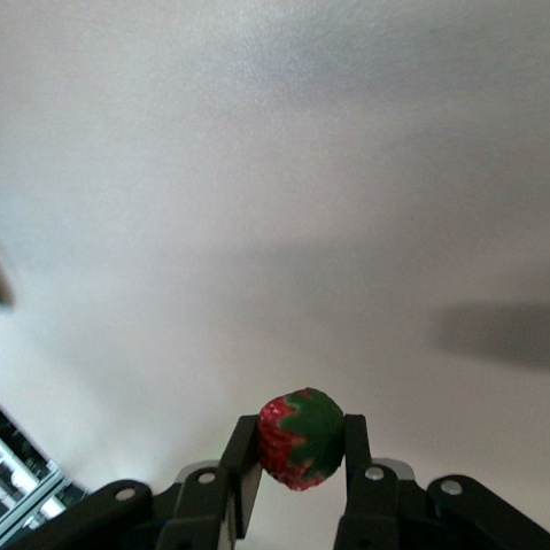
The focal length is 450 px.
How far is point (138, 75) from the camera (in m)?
0.206
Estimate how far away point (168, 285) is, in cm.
30.2
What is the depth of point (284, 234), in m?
0.213
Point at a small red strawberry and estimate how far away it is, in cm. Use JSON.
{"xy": [301, 424], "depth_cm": 14.1}
